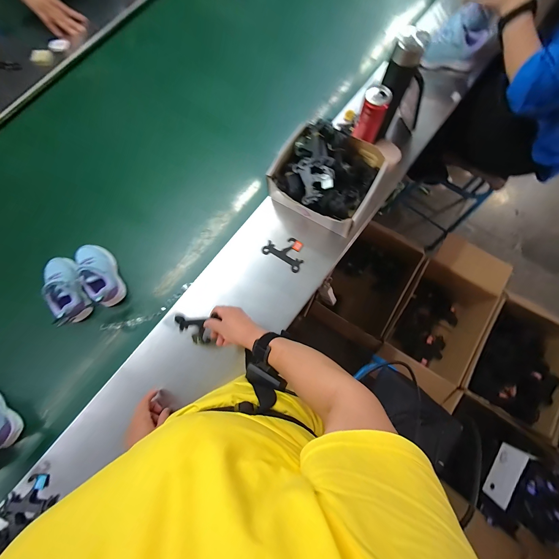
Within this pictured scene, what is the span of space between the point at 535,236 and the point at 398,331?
826 millimetres

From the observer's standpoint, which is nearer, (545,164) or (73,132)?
(545,164)

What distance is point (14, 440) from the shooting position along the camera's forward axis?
0.555 metres

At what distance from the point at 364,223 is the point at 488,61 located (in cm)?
61.9

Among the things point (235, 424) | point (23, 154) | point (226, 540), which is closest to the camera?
point (226, 540)

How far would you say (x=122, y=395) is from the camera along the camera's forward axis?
546 millimetres

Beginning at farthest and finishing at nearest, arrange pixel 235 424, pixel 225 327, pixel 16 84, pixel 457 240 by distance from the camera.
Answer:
pixel 457 240 > pixel 16 84 > pixel 225 327 > pixel 235 424

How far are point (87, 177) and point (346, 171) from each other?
1087 millimetres

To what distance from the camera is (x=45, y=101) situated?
2.505ft

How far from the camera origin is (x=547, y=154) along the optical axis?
0.711 meters

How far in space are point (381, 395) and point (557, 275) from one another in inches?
50.77

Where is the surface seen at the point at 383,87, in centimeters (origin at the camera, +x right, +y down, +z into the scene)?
(22.0, -40.6, 53.7)

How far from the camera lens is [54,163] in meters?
0.949

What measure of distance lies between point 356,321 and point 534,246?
97.3cm

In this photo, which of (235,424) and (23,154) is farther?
(23,154)

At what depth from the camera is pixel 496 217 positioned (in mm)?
1370

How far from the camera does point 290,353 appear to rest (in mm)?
370

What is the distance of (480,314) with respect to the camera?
3.541 ft

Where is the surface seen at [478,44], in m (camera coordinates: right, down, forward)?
(0.537, -0.634, 0.686)

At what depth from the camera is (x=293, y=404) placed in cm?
38.5

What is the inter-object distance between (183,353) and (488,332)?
44.27 inches

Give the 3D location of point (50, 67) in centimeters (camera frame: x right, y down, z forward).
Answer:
(-67.9, -63.0, 75.4)

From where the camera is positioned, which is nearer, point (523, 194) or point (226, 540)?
point (226, 540)
